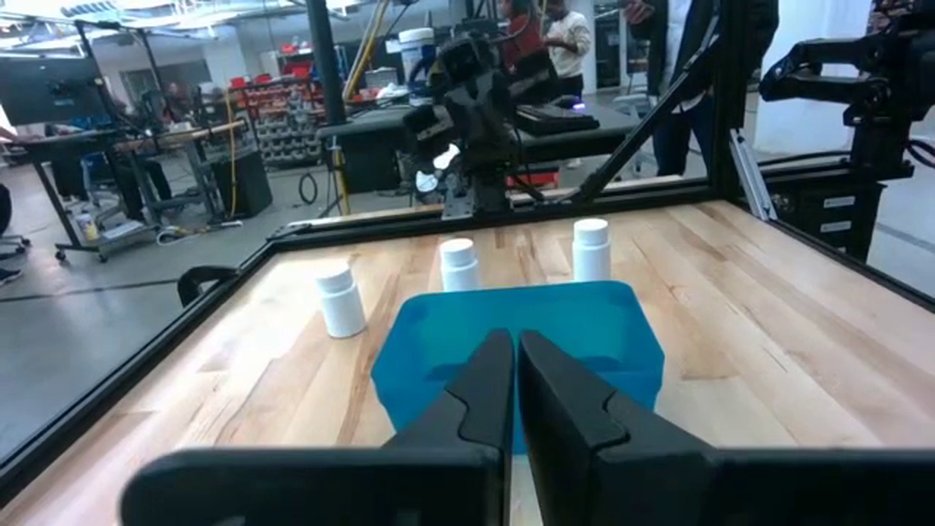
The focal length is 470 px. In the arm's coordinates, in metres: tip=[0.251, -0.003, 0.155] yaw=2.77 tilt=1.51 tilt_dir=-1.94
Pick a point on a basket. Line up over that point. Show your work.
Basket: at (424, 351)
Spot straight below the gripper: below the image
Offset right in the image ≈ -0.068 m
Offset up in the image ≈ 0.238 m
Image right, in the arm's axes = (cos(yaw), sin(yaw)) = (cos(2.77), sin(2.77)) = (-0.932, 0.363)
Image up, in the arm's axes = (-sin(yaw), cos(yaw)) = (-0.363, -0.932)
Move = offset right × image right + offset up × image up = -0.068 × (-0.932, 0.363) + 0.238 × (-0.363, -0.932) = (-0.023, -0.247) m
Goal = tip + move = (0.251, -0.003) + (-0.023, -0.247) = (0.228, -0.250) m
Length of the move = √((-0.023)² + (-0.247)²) = 0.248 m
Lined up to begin with (within 0.02 m)? 0.248 ≥ 0.02, so no
